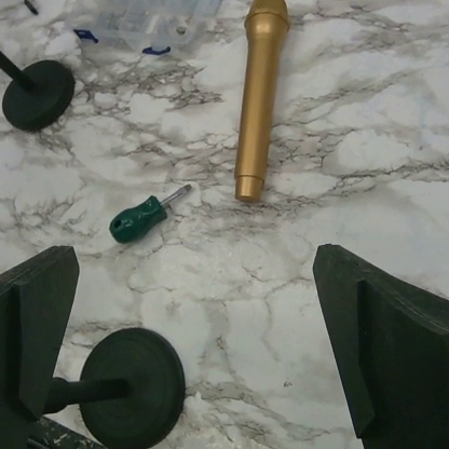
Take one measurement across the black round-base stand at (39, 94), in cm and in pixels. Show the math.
True size ≈ 10.5 cm
Edges: (11, 123), (66, 68)
Apparent size = √((66 − 11)² + (123 − 68)²) = 78 px
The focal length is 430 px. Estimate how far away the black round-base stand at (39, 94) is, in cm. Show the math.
Distance from the camera = focal length × true size / apparent size = 430 × 10.5 / 78 = 57.9 cm
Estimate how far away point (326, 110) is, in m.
0.436
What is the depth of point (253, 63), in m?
0.447
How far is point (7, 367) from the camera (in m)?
0.099
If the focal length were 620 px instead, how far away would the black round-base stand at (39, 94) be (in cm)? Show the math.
Distance from the camera = focal length × true size / apparent size = 620 × 10.5 / 78 = 83.5 cm
